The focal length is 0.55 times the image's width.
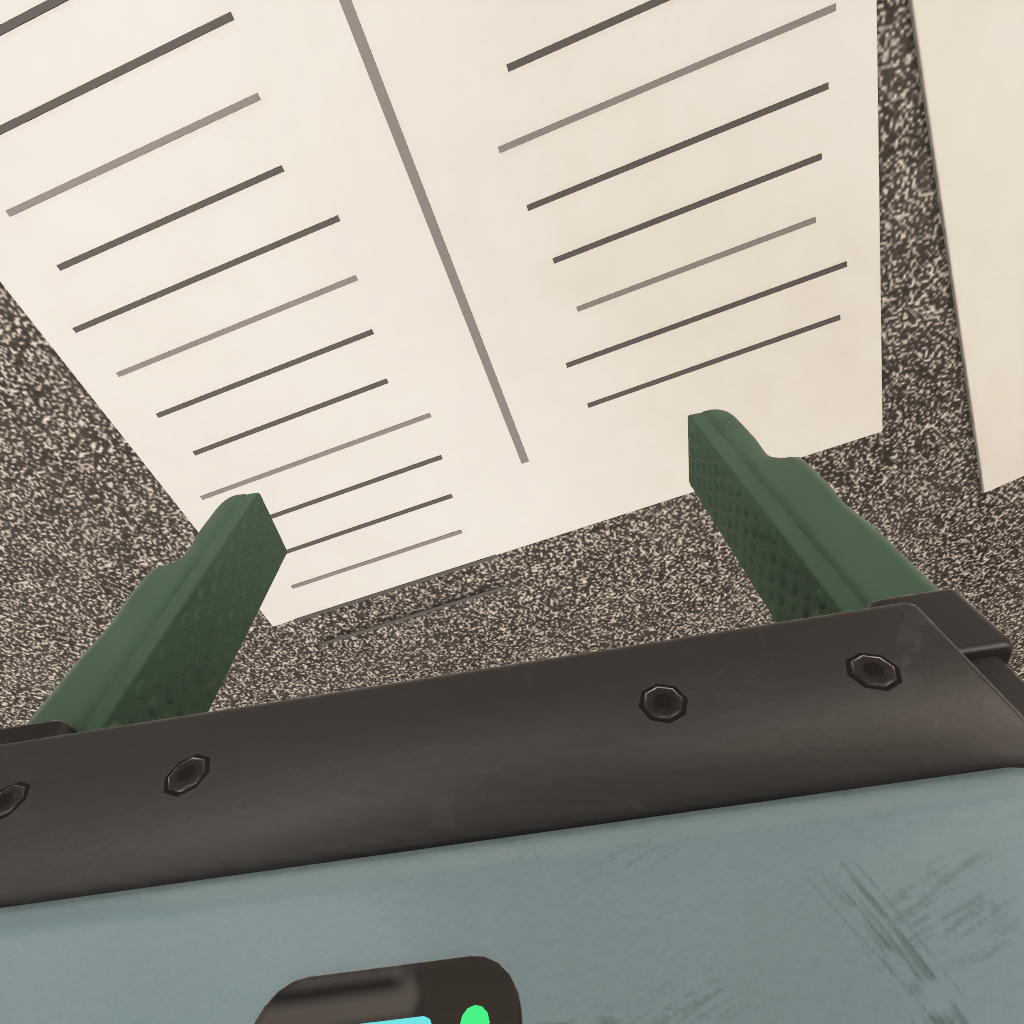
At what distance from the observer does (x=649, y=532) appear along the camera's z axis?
1.087 ft

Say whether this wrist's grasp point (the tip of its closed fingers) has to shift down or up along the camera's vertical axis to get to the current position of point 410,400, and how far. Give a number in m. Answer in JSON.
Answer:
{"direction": "up", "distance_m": 0.047}

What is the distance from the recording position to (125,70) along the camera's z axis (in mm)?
209

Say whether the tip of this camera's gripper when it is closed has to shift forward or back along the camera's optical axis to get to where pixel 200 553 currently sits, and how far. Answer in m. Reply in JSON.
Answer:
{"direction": "back", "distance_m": 0.025}

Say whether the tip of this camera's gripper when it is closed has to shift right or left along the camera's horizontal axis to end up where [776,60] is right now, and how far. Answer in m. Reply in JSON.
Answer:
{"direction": "right", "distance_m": 0.108}

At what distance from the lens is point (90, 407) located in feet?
0.911

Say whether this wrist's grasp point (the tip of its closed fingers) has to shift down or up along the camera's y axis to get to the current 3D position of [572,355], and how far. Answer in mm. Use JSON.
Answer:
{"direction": "up", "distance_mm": 67}

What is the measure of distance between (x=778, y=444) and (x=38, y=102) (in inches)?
13.61

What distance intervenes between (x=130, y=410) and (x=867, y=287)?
0.347m

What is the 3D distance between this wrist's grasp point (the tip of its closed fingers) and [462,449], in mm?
146

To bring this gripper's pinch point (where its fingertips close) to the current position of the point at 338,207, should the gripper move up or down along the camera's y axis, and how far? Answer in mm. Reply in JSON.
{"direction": "up", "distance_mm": 117}

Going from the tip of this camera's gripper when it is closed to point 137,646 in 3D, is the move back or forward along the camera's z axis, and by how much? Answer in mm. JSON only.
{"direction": "back", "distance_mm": 49}

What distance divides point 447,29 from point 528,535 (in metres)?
0.223

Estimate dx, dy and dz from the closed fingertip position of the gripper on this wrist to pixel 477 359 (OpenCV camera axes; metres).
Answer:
(-0.007, -0.065, 0.119)

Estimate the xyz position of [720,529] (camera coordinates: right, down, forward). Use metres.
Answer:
(0.048, 0.004, 0.133)

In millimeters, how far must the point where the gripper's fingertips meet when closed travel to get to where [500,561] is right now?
188

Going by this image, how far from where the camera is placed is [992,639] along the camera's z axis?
71 mm

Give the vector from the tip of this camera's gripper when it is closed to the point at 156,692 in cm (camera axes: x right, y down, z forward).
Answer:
(-5.3, 3.8, -5.1)

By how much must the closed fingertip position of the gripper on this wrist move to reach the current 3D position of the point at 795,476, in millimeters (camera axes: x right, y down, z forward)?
(63, 0, -42)

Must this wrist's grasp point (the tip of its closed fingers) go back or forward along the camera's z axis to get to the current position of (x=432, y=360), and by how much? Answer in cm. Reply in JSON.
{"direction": "forward", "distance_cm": 11.8}
